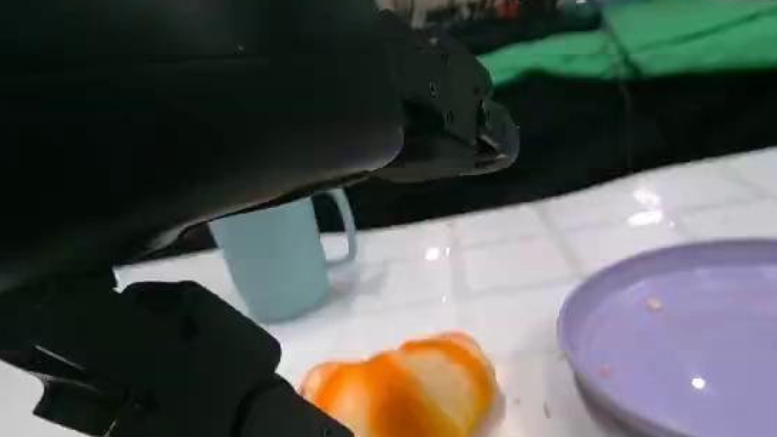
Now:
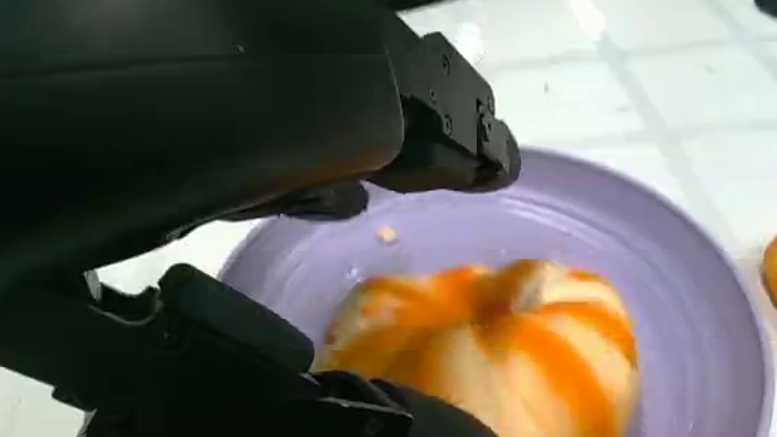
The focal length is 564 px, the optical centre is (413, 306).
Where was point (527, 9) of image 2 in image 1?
[678, 177]
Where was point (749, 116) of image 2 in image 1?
out of view
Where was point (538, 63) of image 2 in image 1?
[707, 205]
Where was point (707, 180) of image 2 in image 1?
out of view
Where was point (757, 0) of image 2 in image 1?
out of view
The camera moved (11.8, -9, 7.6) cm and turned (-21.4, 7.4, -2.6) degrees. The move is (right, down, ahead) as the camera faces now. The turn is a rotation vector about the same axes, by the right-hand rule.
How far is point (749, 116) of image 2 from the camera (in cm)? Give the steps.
Match in image 1: out of view, so can't triangulate
Estimated depth ≈ 31.0 cm
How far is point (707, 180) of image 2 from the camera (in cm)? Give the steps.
Match in image 1: out of view, so can't triangulate
Estimated depth ≈ 27.8 cm
